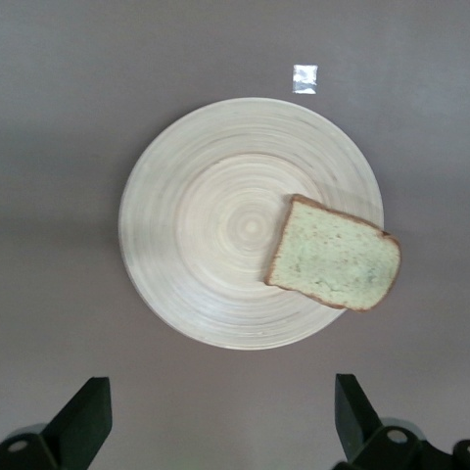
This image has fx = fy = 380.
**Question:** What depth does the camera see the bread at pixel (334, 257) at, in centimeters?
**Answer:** The depth is 44.4 cm.

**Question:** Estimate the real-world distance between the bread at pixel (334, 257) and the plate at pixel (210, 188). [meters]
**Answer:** Approximately 0.166 m.

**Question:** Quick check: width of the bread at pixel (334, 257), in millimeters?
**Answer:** Around 140 mm, I'd say.

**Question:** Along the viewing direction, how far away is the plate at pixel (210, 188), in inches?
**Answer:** The plate at pixel (210, 188) sits about 17.4 in away.

